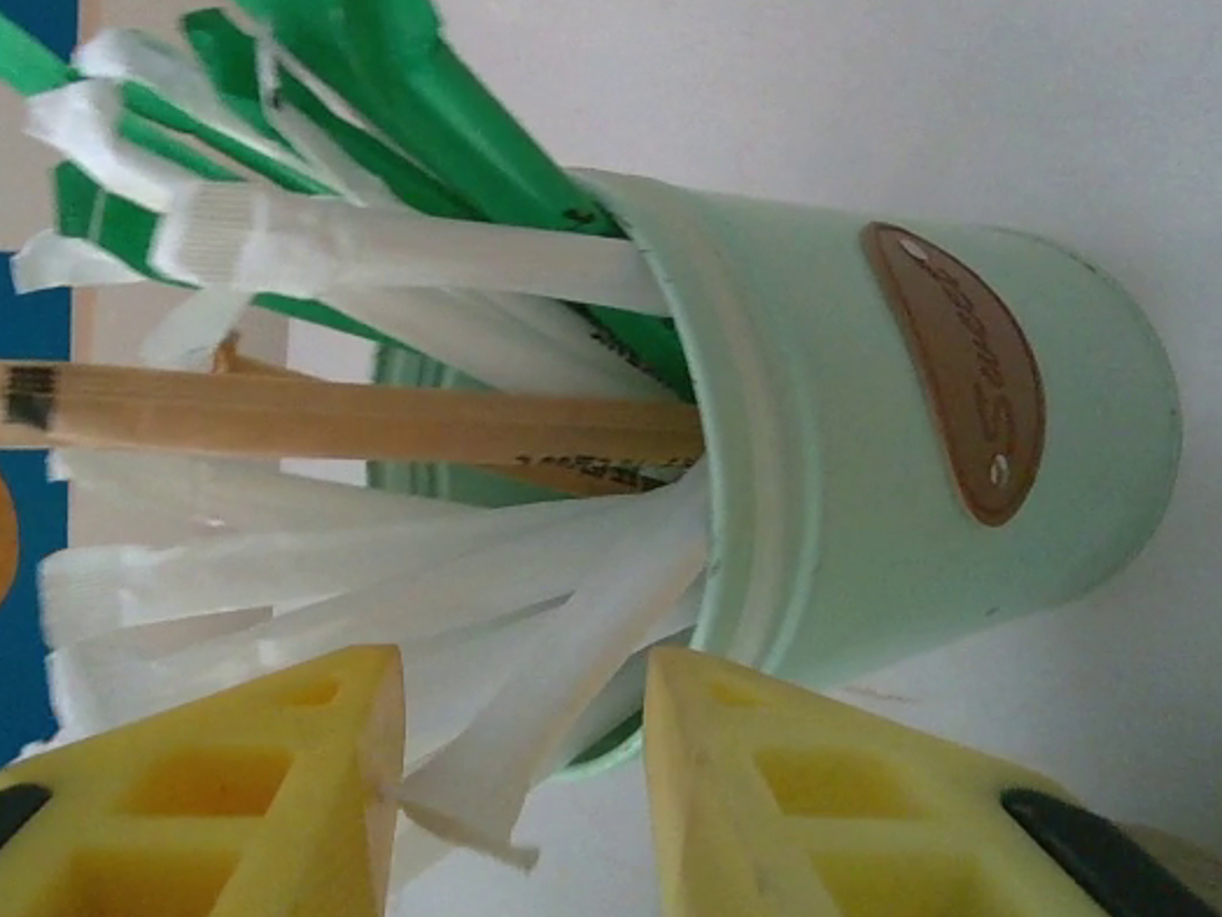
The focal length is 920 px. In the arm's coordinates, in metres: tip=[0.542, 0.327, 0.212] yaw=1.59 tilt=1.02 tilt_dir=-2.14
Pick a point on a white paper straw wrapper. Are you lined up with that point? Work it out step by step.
White paper straw wrapper: pixel (516, 722)
Spot straight below the gripper: (1196, 523)
Gap right in the image ~ -0.010 m
Gap up in the image ~ -0.008 m
Image right, in the arm's axes = (cos(yaw), sin(yaw)) = (cos(1.59), sin(1.59)) = (-0.019, 1.000)
Image up, in the arm's axes = (-sin(yaw), cos(yaw)) = (-1.000, -0.019)
Move = gap right * image right + gap up * image up = -0.010 * (-0.019, 1.000) + (-0.008) * (-1.000, -0.019) = (0.008, -0.010) m
Target = tip + move = (0.542, 0.327) + (0.008, -0.010) = (0.550, 0.317) m
Length of the move = sqrt(0.008**2 + (-0.010)**2) = 0.013 m
Lined up (within 0.02 m)? 0.013 < 0.02, so yes
